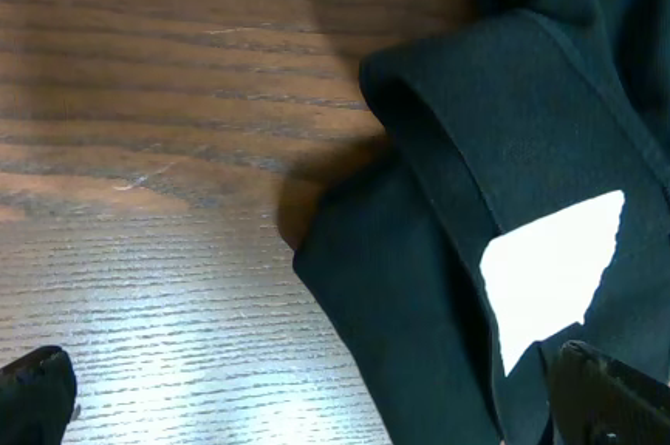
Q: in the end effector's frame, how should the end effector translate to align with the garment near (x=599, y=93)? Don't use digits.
right ninety-four millimetres; up thirty millimetres
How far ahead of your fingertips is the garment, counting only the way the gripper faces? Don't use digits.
ninety-one millimetres
